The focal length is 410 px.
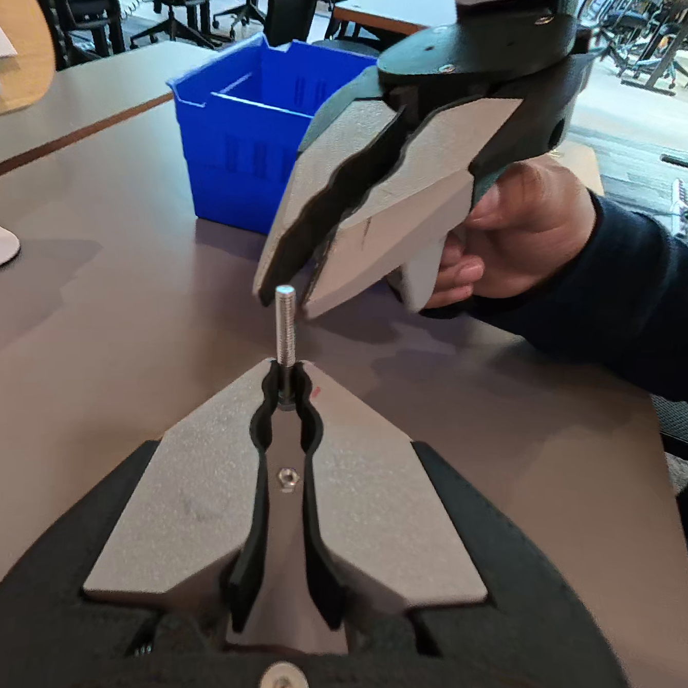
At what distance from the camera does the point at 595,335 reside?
0.300m

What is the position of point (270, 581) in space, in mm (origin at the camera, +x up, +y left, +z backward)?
(-110, 35, -172)

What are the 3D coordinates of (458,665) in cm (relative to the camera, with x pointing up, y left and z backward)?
(-4.4, -1.5, -5.3)

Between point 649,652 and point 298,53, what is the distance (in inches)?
21.69

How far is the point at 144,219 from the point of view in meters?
0.369

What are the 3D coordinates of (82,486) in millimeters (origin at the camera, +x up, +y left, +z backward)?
(-72, 132, -182)

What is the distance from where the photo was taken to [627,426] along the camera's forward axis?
0.302 m

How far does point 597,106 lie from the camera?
4.522 metres

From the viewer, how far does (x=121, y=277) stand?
0.305m

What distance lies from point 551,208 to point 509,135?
0.087 m

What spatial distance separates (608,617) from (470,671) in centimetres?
20.6

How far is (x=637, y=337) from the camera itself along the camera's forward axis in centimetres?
30.2

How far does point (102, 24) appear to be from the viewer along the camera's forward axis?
259.1cm

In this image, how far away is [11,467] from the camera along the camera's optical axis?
0.180 meters

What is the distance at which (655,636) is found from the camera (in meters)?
0.197

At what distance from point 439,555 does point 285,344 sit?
0.253 ft
